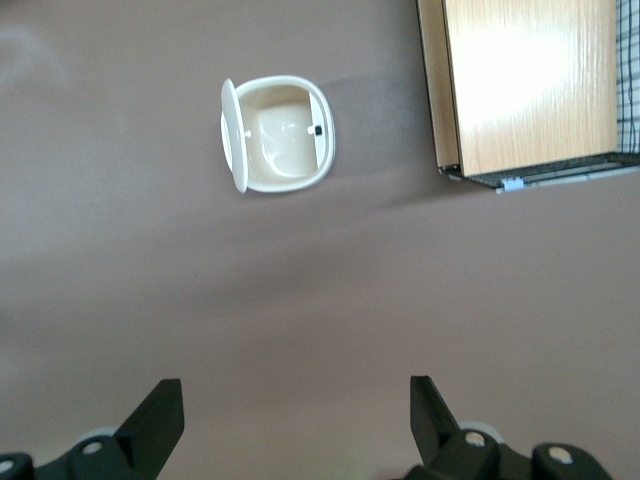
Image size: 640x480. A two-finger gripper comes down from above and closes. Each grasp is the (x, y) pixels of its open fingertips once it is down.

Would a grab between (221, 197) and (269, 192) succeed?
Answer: No

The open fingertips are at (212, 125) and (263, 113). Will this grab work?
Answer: Yes

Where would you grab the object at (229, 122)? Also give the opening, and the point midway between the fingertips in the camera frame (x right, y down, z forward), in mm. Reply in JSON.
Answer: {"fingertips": [[214, 129], [263, 123]], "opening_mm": 57, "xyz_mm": [-96, -128, 433]}

